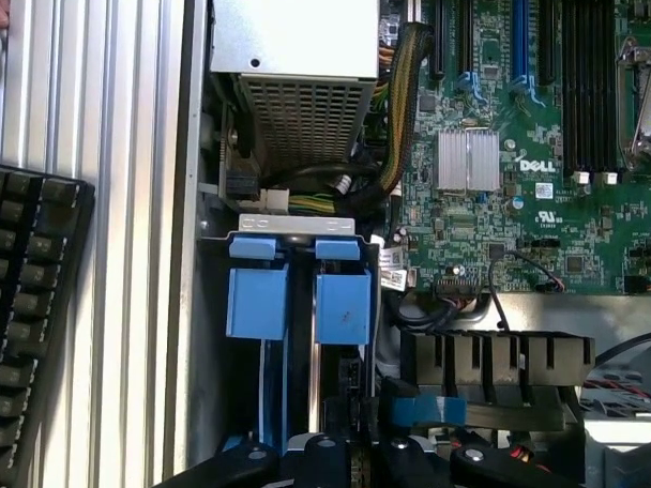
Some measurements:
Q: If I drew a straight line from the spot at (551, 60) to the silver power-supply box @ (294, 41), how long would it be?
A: 242 millimeters
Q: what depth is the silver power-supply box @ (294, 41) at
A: 155 millimeters
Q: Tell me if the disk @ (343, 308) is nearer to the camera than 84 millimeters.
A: No
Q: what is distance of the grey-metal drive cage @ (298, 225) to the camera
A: 159 millimeters
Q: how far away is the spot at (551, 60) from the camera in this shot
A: 309 millimeters
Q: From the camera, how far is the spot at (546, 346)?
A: 224 millimeters
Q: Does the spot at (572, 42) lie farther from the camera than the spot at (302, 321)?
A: Yes
